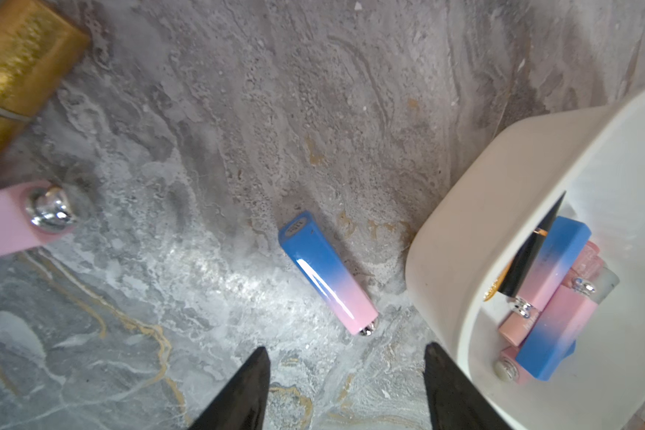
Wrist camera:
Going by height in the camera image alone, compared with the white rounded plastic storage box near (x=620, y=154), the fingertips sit lower.
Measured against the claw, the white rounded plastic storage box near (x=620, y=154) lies right.
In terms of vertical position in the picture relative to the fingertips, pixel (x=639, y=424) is further down.
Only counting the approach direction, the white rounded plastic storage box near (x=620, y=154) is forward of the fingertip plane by 0.087 metres.
